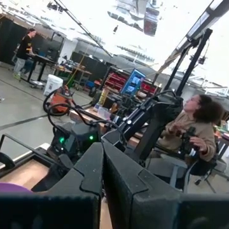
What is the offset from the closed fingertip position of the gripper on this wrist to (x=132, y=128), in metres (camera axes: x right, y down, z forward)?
(0.058, 0.023, 0.527)

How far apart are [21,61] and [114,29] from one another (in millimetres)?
2521

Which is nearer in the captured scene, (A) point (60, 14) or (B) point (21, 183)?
(B) point (21, 183)

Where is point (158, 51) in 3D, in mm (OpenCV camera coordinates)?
(1015, -1510, 5113)

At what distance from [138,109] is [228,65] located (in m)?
4.929

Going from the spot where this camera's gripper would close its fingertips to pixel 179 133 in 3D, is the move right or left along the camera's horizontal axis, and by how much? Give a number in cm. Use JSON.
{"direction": "right", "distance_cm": 52.8}

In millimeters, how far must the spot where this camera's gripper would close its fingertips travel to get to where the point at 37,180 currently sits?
634

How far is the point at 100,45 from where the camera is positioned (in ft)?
16.710

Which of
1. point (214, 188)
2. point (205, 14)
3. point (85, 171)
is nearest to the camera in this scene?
point (85, 171)

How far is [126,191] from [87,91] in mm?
5207

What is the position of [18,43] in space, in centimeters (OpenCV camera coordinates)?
(-245.5, -182.7, 500.0)

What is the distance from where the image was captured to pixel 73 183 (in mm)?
62

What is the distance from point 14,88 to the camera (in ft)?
15.863

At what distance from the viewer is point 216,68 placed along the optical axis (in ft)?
16.268

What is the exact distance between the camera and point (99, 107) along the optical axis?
2.181 metres

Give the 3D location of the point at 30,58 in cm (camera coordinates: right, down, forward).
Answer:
(-220.2, -145.8, 513.7)

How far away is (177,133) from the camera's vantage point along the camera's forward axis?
178.9 cm

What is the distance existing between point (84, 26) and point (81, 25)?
4.27 inches

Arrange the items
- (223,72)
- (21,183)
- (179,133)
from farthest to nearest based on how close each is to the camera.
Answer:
(223,72) > (179,133) > (21,183)

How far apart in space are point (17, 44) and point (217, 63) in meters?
4.776

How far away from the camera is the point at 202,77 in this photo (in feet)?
16.762

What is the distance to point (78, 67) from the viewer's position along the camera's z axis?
16.659 feet

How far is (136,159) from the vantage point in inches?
28.33

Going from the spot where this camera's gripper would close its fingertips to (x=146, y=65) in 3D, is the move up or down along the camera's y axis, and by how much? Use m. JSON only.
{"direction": "up", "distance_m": 1.219}

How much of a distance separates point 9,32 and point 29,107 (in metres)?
2.314

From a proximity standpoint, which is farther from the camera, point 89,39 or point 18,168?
point 89,39

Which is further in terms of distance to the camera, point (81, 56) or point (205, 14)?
point (81, 56)
